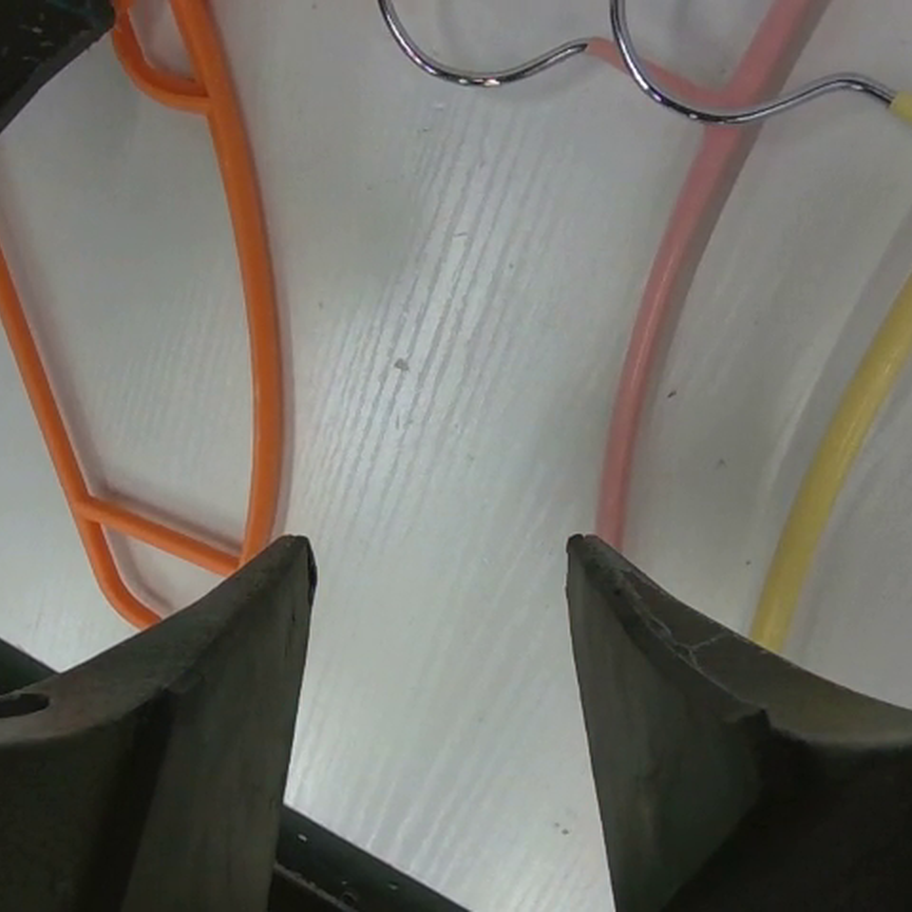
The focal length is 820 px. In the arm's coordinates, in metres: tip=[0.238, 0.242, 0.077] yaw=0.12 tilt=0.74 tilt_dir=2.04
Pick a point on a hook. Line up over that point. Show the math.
Hook: pixel (468, 76)
Where the gripper would land: (519, 470)
Offset right in the image ≈ -0.013 m
Offset up in the image ≈ 0.096 m
Image right, in the arm's axes = (cos(yaw), sin(yaw)) = (cos(0.12), sin(0.12)) = (0.993, 0.120)
Image up, in the arm's axes = (-sin(yaw), cos(yaw)) = (-0.120, 0.993)
Move = offset right × image right + offset up × image up = -0.013 × (0.993, 0.120) + 0.096 × (-0.120, 0.993) = (-0.024, 0.094) m
New position = tip + move = (0.238, 0.242) + (-0.024, 0.094) = (0.214, 0.336) m
Distance to move = √((-0.024)² + 0.094²) = 0.097 m
Lined up before moving (within 0.02 m)? 0.097 ≥ 0.02, so no
